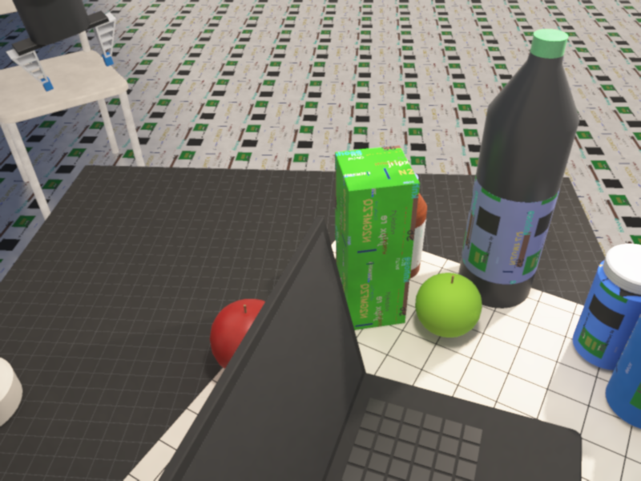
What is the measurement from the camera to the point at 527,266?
656mm

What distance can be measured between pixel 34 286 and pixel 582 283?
0.690 metres

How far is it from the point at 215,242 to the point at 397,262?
0.964 ft

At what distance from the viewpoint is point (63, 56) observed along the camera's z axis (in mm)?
2264

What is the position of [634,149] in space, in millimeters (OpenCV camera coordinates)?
(1362, -394, 2520)

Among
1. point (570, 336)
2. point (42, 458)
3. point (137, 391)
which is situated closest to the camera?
point (42, 458)

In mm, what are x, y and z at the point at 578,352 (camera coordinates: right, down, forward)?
(280, 121, 631)

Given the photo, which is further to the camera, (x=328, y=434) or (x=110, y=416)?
(x=110, y=416)

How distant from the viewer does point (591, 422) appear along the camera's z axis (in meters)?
0.573

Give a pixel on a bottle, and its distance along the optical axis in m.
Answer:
[519,174], 0.576 m

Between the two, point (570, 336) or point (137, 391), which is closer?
point (137, 391)

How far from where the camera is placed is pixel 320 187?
2.953 ft

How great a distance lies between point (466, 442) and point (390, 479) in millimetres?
83

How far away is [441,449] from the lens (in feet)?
1.771

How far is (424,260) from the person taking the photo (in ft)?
2.504

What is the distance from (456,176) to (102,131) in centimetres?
225.1

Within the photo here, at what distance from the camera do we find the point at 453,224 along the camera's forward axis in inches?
32.31

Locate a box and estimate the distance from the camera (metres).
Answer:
(375, 232), 0.583 metres

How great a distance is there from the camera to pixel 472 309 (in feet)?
2.043
